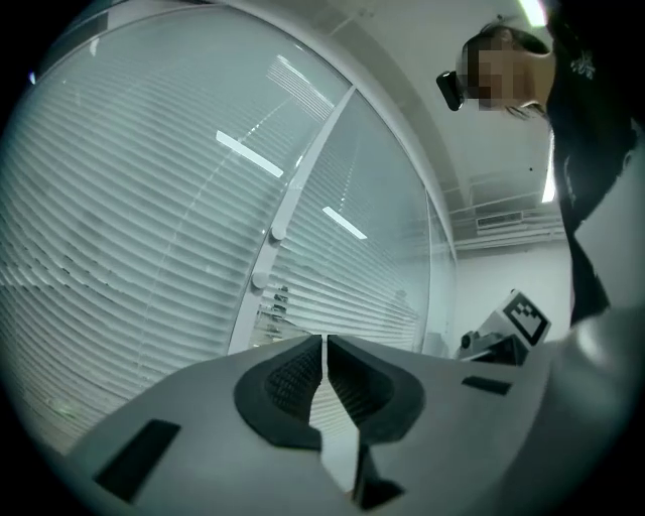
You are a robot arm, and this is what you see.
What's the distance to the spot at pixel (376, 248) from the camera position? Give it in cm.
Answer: 60.6 centimetres
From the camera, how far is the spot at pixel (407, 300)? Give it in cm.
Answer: 76.4 centimetres
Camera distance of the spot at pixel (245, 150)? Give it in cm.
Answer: 29.9 centimetres
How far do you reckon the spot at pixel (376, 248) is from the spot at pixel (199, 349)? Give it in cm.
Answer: 63.2 centimetres
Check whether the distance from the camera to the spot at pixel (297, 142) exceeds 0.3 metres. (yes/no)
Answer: yes
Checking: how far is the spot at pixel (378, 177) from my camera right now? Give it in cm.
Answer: 70.7 centimetres
